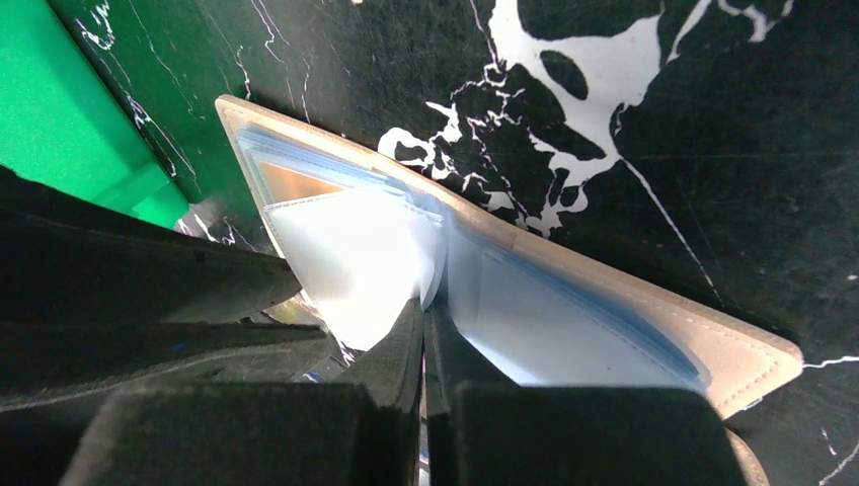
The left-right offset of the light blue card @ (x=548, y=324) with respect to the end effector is 3.1 cm right.
